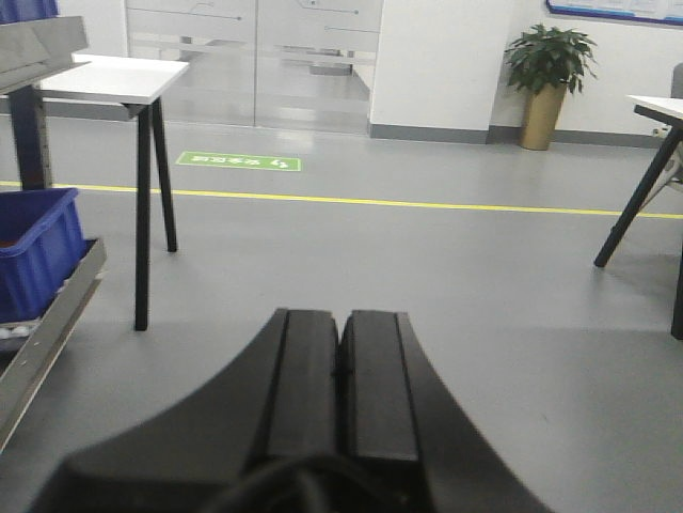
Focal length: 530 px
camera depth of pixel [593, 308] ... 6.5 feet
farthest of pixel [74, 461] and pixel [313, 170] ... Pixel [313, 170]
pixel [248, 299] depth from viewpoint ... 6.1 feet
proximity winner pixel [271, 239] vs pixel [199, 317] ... Pixel [199, 317]
